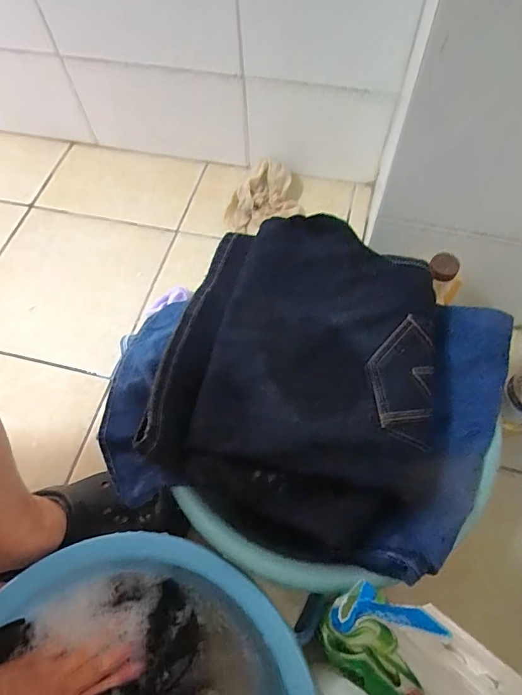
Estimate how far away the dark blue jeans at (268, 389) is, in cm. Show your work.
Edge pixels: (319, 214), (317, 559)
Physical size ≈ 36.4 cm
Size in the image = √((319 - 317)² + (559 - 214)²) = 345 px
Focal length ≈ 420 px
Distance = focal length · physical size / size in the image = 420 · 36.4 / 345 = 44.3 cm
